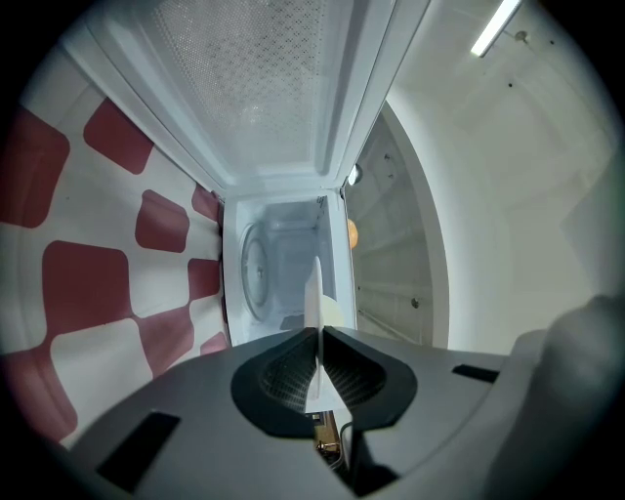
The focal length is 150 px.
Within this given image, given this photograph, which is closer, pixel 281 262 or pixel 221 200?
pixel 221 200

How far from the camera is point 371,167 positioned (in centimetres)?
364.8

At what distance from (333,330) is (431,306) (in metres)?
3.074

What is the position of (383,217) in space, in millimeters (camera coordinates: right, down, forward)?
(1810, -924, 3588)

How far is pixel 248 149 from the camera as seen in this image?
15.9 cm

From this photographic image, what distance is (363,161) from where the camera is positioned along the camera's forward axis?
3963 mm

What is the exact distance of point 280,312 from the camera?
455 mm

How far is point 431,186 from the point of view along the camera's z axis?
3.804 ft

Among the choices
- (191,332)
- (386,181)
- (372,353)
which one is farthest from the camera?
(386,181)

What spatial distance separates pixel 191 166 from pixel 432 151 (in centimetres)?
217.4

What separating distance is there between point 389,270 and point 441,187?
2.684 meters

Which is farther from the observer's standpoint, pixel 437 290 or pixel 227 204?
pixel 437 290

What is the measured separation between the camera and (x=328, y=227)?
28.2 cm

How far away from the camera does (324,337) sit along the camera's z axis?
0.101 metres

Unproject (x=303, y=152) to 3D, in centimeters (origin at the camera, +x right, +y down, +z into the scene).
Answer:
(-1.5, -13.7, 17.9)

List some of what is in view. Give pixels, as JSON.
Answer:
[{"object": "plate", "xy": [314, 293]}]

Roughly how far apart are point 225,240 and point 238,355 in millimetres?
242

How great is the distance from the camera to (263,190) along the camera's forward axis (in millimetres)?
252
